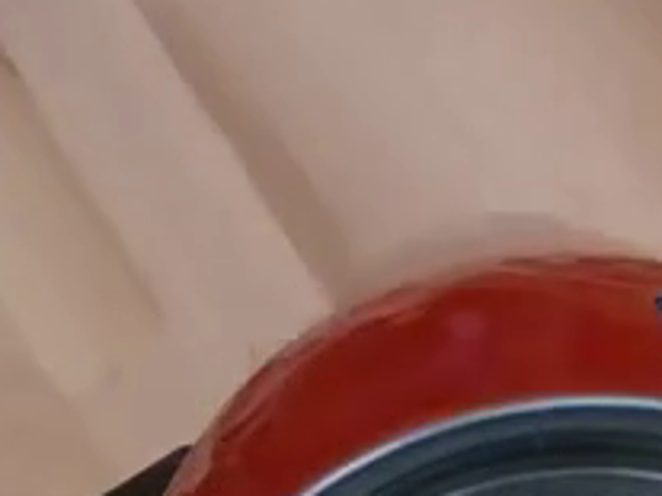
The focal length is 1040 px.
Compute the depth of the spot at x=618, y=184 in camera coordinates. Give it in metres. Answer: Maybe 0.282 metres.
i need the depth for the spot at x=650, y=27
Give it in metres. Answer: 0.282 metres or so.
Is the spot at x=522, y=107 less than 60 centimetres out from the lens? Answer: Yes.
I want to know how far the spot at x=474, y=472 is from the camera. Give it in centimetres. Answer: Its depth is about 6.2 centimetres.
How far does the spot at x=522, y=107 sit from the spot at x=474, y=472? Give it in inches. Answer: Best guess: 9.5 inches.
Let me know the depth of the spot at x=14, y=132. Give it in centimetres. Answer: Approximately 35.3 centimetres.
